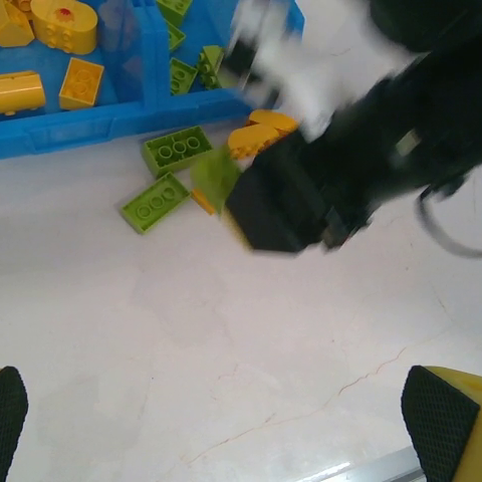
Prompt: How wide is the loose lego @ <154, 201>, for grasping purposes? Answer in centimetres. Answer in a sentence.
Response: I'd say 3.0 centimetres.

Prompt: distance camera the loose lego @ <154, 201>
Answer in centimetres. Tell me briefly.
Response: Depth: 37.4 centimetres.

